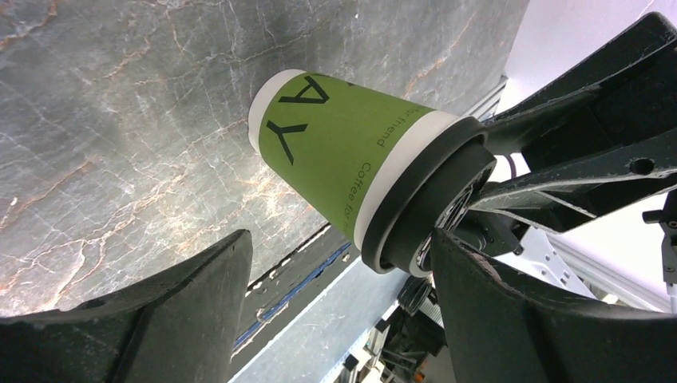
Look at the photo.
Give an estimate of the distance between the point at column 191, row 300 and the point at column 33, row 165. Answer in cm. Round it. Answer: 10cm
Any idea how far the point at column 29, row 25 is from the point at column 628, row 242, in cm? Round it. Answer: 82cm
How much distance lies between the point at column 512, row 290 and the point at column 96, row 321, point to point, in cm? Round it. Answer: 8cm
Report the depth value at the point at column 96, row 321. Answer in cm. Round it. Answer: 6cm
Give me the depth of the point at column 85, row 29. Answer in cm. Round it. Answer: 12cm
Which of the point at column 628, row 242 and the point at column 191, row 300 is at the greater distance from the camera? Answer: the point at column 628, row 242
